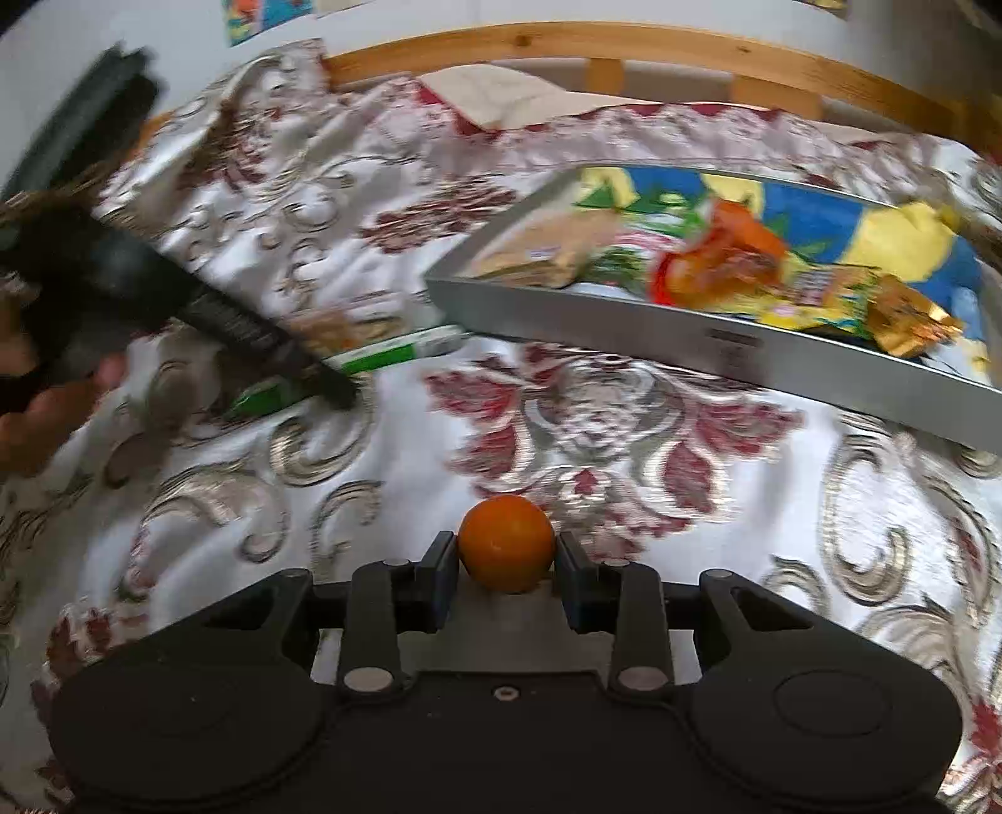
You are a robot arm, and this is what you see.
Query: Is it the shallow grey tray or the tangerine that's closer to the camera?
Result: tangerine
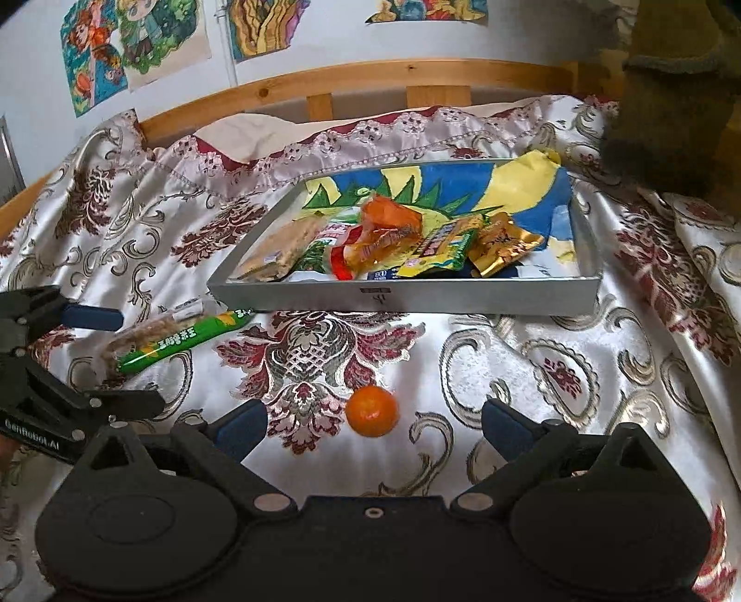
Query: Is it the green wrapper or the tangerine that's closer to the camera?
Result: tangerine
